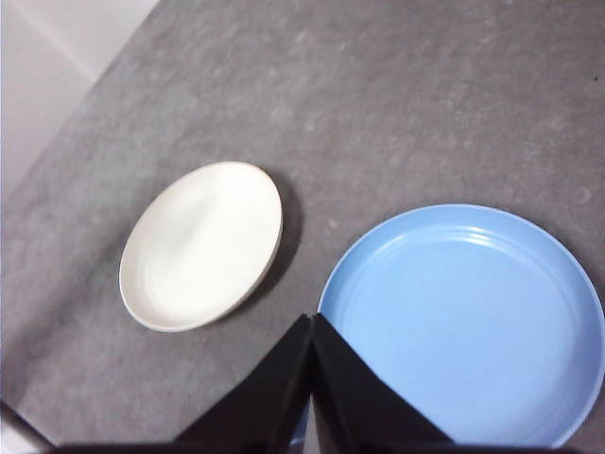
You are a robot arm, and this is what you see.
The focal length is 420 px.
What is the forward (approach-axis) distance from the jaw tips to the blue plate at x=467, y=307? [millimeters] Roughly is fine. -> Approx. 180 mm
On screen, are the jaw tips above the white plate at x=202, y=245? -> No
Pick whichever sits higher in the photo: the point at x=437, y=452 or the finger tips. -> The finger tips
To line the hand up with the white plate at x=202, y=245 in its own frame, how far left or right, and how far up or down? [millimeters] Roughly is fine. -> Left by 118 mm, down by 117 mm
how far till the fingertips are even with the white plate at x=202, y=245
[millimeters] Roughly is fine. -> Approx. 324 mm
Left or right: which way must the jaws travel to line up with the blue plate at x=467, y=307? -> Right
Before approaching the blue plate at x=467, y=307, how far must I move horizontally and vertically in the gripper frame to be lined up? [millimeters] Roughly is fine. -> Right by 121 mm, down by 106 mm
